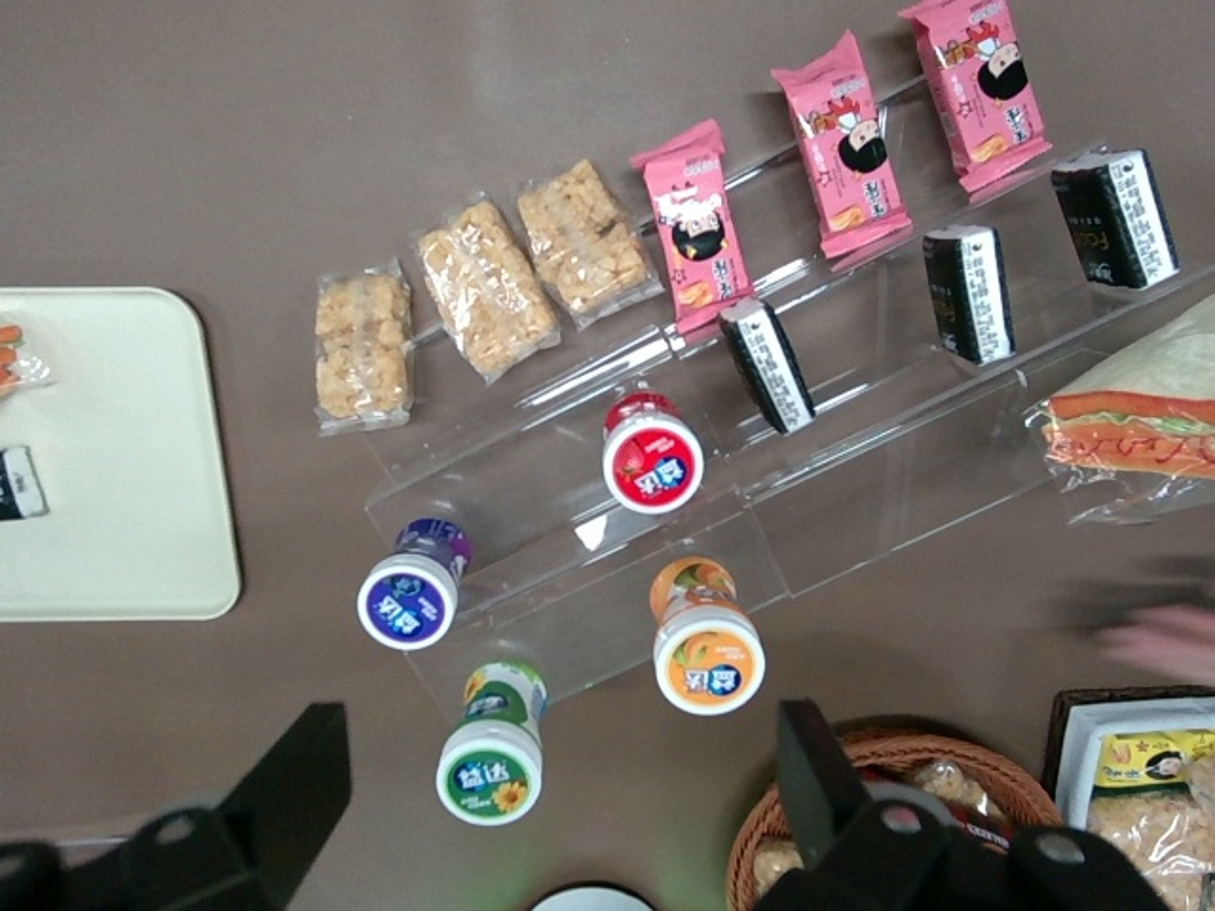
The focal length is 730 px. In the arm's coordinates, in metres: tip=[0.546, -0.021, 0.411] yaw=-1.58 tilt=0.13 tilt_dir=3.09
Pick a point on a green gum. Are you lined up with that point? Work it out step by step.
Green gum: pixel (490, 769)
Where the gripper would land: (608, 386)
Error right in the picture ≈ -0.061 m
Error up in the picture ≈ -0.162 m
Picture right, in the arm's axes = (cos(yaw), sin(yaw)) = (cos(-1.58), sin(-1.58)) = (-0.009, -1.000)
Picture up, in the arm's axes = (-sin(yaw), cos(yaw)) = (1.000, -0.009)
Move = error right × picture right + error up × picture up = -0.061 × (-0.009, -1.000) + (-0.162) × (1.000, -0.009) = (-0.161, 0.062) m
Goal = tip + move = (0.546, -0.021) + (-0.161, 0.062) = (0.385, 0.041) m
Length of the move = √((-0.161)² + 0.062²) = 0.173 m
Lined up (within 0.02 m)? 0.173 ≥ 0.02, so no
